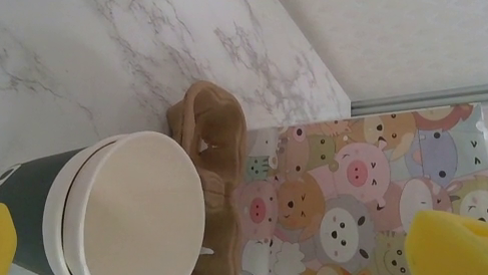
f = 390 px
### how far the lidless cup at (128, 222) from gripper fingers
Roughly 0.156 metres.

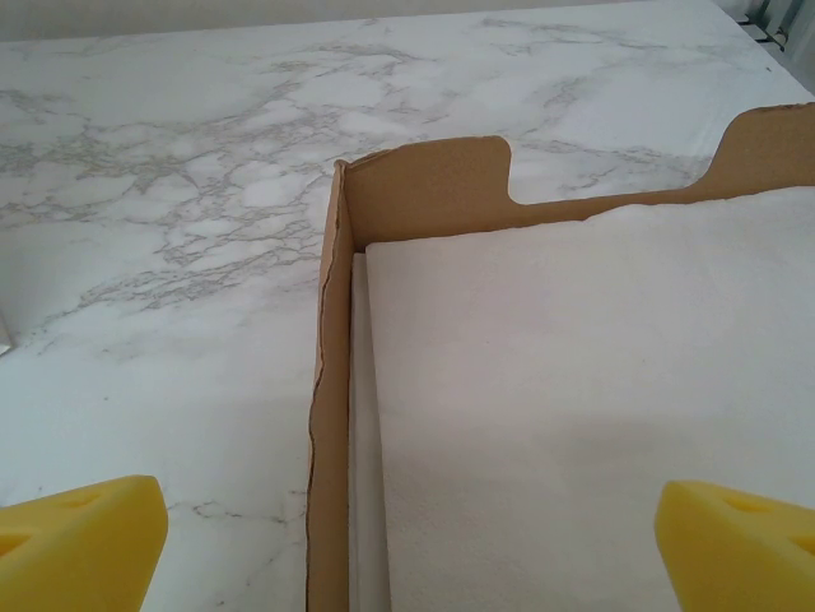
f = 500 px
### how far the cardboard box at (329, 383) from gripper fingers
Roughly 0.043 metres.

